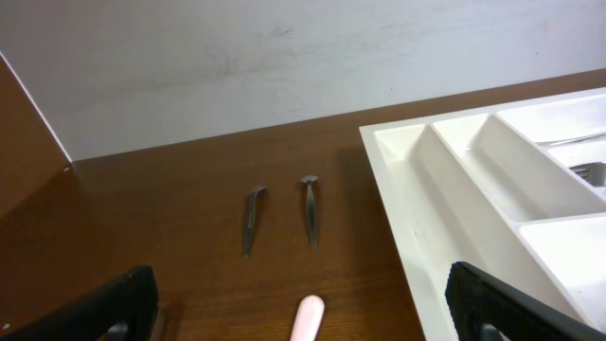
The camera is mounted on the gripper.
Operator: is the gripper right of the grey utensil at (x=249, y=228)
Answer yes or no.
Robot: yes
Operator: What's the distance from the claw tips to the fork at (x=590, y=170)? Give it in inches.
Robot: About 16.0 inches from the fork at (x=590, y=170).
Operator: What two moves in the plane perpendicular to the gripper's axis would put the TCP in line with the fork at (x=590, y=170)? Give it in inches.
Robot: The alignment correction needed for the fork at (x=590, y=170) in the gripper frame is 12.6 inches right and 3.1 inches down.
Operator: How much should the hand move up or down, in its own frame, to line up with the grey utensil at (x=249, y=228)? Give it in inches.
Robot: The TCP, moving up or down in the gripper's frame to center on the grey utensil at (x=249, y=228), needs to go 6.0 inches down.
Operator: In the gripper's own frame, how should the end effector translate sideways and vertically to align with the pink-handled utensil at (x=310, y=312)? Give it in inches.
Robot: The gripper should go 0.2 inches right and 5.8 inches down.
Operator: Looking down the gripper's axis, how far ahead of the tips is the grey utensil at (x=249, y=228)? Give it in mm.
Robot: That'd be 230 millimeters.
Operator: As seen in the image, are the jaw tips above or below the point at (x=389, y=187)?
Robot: The jaw tips appear below the point at (x=389, y=187) in the image.
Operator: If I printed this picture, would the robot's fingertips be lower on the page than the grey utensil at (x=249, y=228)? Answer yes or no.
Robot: Yes.
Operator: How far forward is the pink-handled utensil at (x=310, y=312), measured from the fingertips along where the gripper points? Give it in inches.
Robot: The pink-handled utensil at (x=310, y=312): 4.3 inches.
